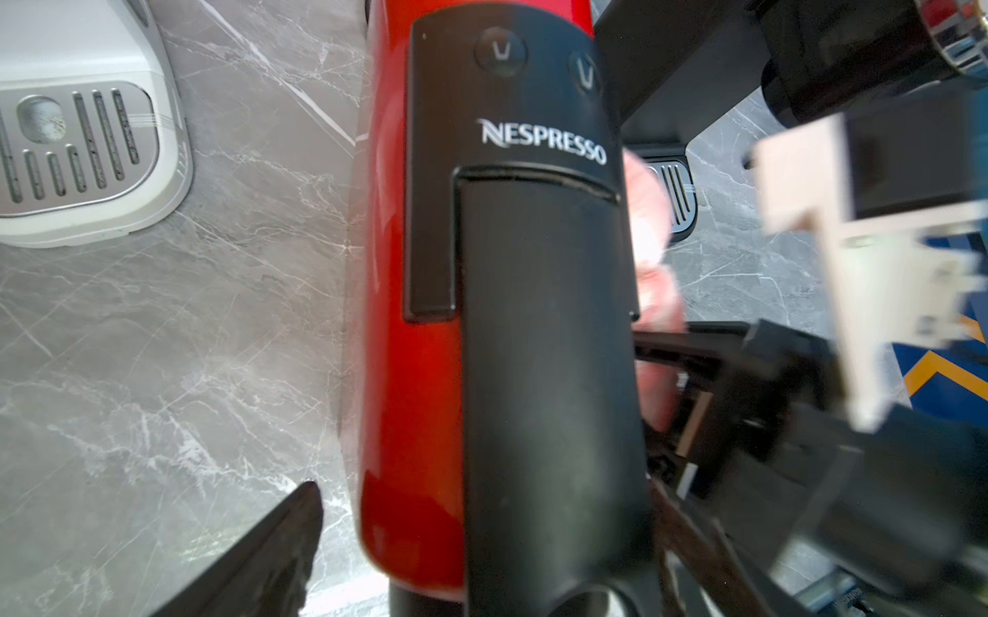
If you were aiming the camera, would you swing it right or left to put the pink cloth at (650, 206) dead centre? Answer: Right.
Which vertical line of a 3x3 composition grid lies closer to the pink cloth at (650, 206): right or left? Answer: Right.
